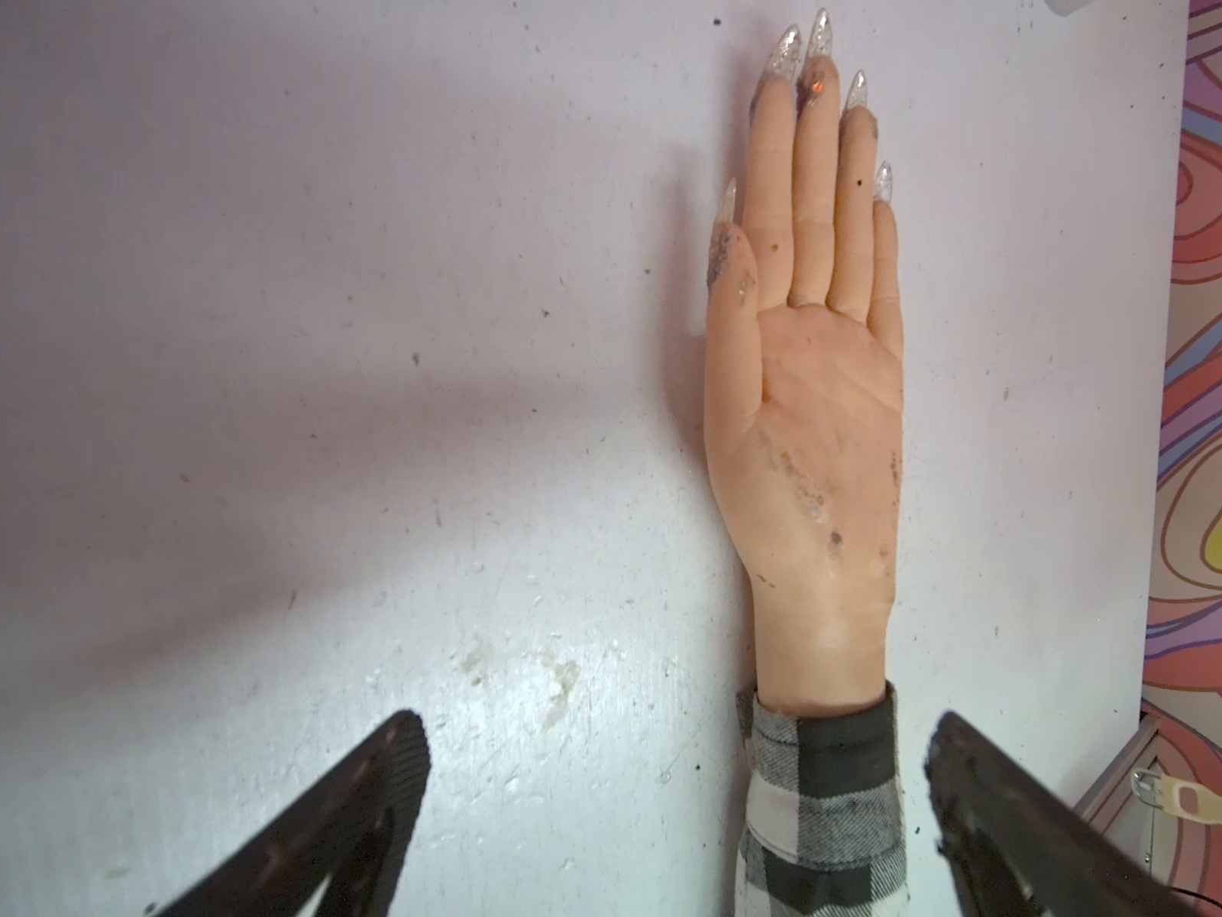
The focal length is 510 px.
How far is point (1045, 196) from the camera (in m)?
0.311
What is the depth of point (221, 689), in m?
0.109
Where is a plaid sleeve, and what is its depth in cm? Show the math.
Pixel: (822, 848)
Opposite edges: (748, 800), (900, 800)
Size in pixels = 900 - 748 = 152 px
Real size: about 5.1 cm
Depth = focal length * real size / size in pixels = 510 * 5.1 / 152 = 17.1 cm
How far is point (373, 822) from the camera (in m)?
0.080
